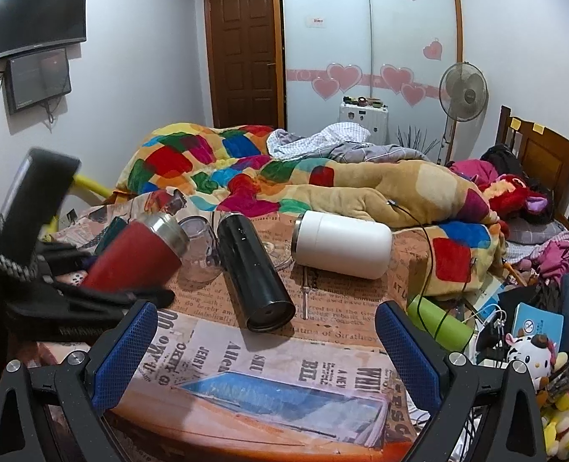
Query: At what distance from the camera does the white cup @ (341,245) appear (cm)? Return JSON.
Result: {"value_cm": 34.0}
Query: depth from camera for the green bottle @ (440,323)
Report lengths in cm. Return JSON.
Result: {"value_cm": 42.3}
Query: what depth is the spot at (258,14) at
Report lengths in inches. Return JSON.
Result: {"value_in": 78.1}
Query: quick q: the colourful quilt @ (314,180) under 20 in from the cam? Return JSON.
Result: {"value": false}
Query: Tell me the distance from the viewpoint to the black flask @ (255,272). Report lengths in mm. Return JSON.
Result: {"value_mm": 315}
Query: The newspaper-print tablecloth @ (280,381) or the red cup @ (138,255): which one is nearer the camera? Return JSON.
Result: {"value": "red cup"}
